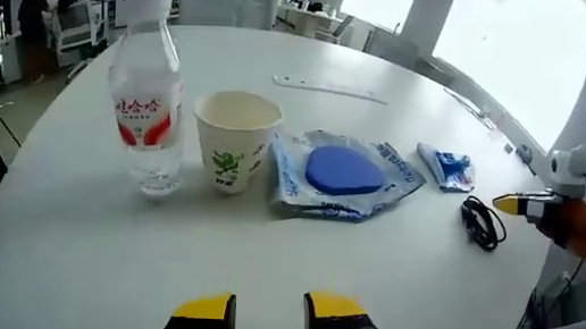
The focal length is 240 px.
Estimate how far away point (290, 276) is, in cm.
18.8
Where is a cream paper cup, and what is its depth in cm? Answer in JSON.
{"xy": [237, 140], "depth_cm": 18.2}
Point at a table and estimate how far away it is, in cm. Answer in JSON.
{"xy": [70, 260], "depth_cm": 14.6}
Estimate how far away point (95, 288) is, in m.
0.140
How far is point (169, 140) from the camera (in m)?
0.174
